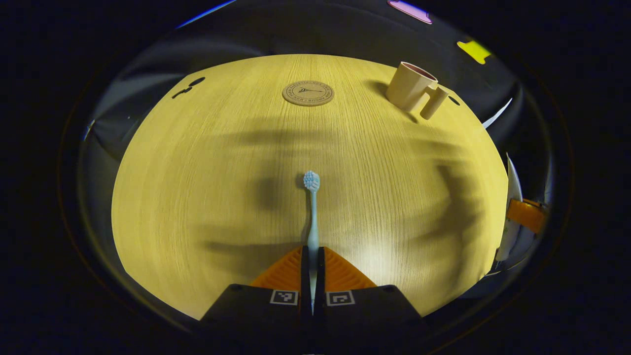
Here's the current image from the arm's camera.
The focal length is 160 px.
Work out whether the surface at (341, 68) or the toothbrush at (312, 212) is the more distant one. The surface at (341, 68), it's more distant.
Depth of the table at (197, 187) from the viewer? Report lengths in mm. It's 154mm away.
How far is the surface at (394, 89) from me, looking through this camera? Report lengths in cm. Close to 22.2cm.
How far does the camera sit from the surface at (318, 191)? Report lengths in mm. 167mm.
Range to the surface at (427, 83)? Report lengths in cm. Its depth is about 16.3cm.
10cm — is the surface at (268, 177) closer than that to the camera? no
